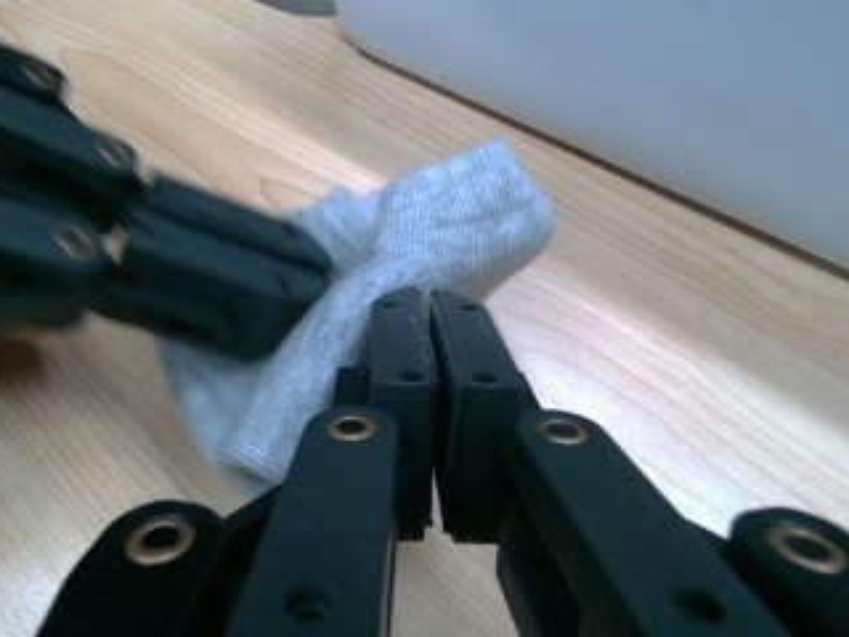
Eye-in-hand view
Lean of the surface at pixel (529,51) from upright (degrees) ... 3
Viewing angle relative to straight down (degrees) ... 33
